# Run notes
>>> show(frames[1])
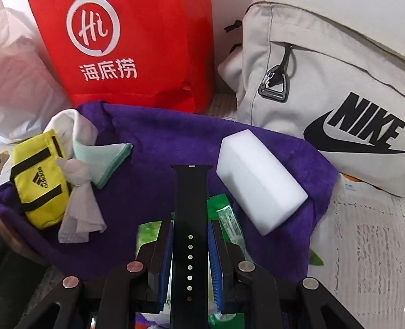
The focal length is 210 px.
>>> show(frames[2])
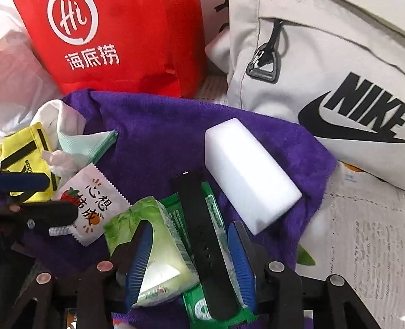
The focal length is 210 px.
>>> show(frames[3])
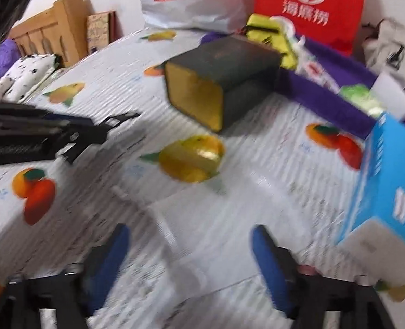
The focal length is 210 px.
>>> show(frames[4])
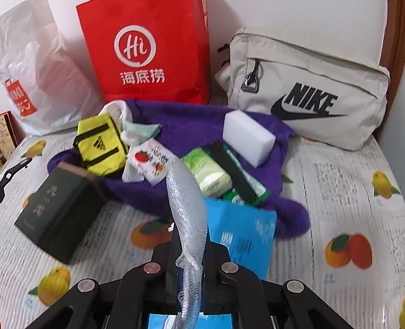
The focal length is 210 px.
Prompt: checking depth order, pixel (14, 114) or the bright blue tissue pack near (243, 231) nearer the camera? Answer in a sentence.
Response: Of the two, pixel (14, 114) and the bright blue tissue pack near (243, 231), the one nearest the camera is the bright blue tissue pack near (243, 231).

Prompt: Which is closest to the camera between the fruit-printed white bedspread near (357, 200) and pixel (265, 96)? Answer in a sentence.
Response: In the depth comparison of the fruit-printed white bedspread near (357, 200) and pixel (265, 96), the closer one is the fruit-printed white bedspread near (357, 200).

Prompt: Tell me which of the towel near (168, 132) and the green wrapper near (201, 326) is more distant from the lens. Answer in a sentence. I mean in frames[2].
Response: Measured from the camera, the farther of the towel near (168, 132) and the green wrapper near (201, 326) is the towel.

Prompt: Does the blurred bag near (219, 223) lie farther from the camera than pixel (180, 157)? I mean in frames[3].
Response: No

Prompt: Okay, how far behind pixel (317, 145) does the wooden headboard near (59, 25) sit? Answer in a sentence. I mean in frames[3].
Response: The additional distance from the camera to the wooden headboard near (59, 25), beyond pixel (317, 145), is 39.9 cm.

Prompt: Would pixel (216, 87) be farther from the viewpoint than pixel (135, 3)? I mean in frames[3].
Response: No

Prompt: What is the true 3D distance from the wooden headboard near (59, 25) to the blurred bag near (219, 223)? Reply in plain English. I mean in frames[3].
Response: Straight-line distance, the wooden headboard near (59, 25) to the blurred bag near (219, 223): 101.2 cm.

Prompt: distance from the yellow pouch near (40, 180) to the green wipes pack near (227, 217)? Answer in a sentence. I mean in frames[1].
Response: The green wipes pack near (227, 217) lies at a distance from the yellow pouch near (40, 180) of about 20.7 cm.

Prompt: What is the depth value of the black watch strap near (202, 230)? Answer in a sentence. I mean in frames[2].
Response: The camera is separated from the black watch strap near (202, 230) by 15.7 cm.

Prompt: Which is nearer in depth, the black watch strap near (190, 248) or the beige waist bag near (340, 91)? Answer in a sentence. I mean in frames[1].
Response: Between the black watch strap near (190, 248) and the beige waist bag near (340, 91), the one more in the foreground is the black watch strap.

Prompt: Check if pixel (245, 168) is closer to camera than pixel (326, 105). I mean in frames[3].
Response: Yes

